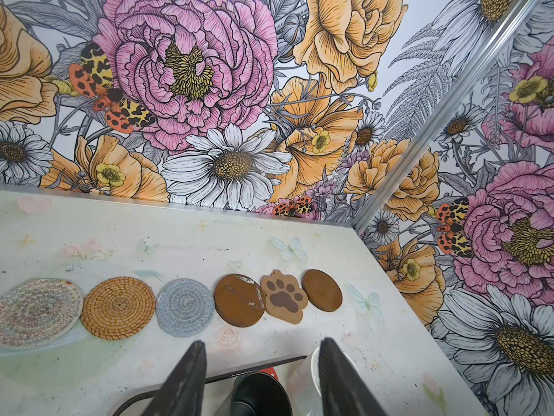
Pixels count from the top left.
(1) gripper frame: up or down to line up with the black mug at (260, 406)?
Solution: It's down.
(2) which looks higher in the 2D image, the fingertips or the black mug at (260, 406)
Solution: In the 2D image, the fingertips appear higher than the black mug at (260, 406).
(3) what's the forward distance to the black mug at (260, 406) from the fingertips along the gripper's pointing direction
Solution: Roughly 14.1 centimeters ahead of the tips.
